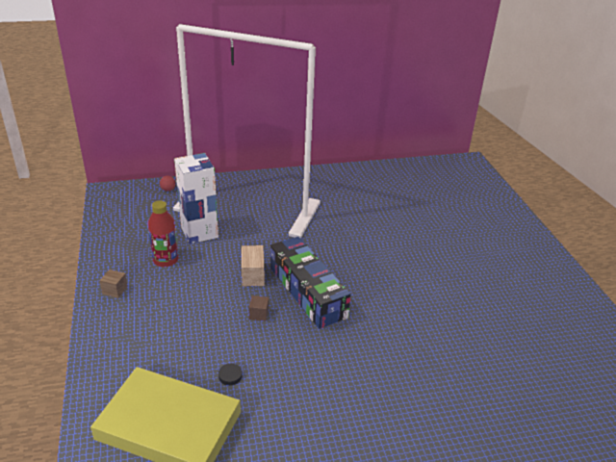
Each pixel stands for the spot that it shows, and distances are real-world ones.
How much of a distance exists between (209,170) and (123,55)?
1.419ft

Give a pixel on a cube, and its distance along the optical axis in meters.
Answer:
(259, 308), 1.250 meters

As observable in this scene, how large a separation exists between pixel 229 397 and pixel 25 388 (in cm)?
142.8

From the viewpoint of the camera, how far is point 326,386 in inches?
44.95

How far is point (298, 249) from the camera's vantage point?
135.2 cm

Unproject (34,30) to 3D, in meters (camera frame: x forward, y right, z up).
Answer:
(5.027, -2.170, 1.590)

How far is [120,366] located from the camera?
1.162 m

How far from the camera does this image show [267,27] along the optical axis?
1603mm

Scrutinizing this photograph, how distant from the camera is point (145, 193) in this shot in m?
1.624

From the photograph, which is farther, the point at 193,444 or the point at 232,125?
the point at 232,125

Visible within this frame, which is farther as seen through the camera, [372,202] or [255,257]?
[372,202]

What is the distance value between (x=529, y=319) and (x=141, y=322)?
787mm

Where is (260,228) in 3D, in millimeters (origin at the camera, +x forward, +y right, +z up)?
(1522, -114, 6)

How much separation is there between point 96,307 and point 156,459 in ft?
1.303

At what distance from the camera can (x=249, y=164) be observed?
1.825 meters

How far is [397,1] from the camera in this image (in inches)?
64.49

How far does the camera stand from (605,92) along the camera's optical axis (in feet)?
10.456

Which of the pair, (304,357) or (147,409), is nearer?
(147,409)
